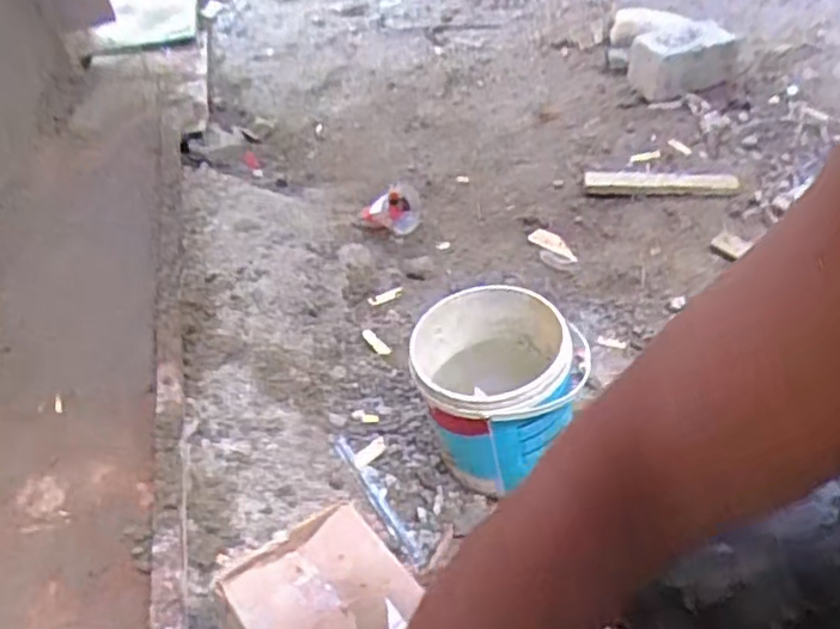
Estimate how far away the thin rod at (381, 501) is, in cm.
88.5
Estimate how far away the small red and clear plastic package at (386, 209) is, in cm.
127.7
